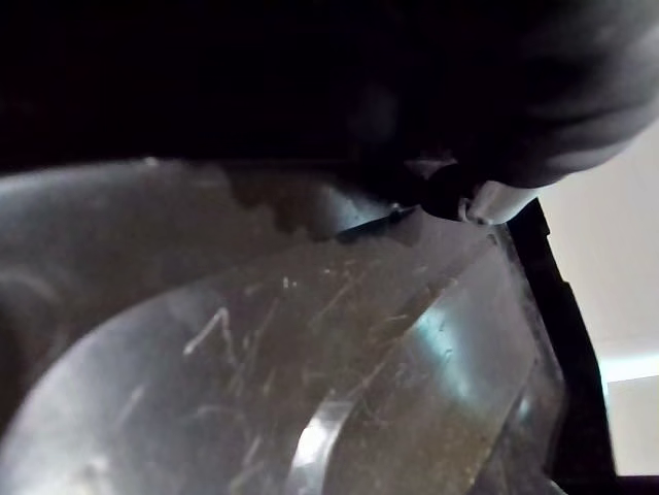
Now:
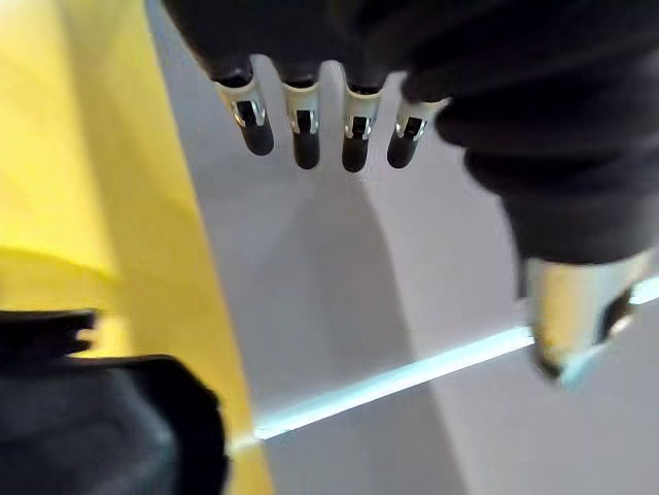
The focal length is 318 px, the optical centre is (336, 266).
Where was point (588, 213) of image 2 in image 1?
on the gripper
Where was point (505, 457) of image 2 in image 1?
out of view
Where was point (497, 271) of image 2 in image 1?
out of view
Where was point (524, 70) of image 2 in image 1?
on the gripper
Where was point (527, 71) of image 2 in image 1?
on the gripper
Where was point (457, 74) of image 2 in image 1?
on the gripper
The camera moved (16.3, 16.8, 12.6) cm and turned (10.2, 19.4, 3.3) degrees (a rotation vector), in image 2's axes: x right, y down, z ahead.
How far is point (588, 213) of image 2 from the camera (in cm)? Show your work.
In image 1: it moves with the camera, so can't triangulate
Depth by eye ≈ 7.7 cm
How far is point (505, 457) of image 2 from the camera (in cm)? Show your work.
In image 1: out of view, so can't triangulate
Depth by eye ≈ 57.0 cm
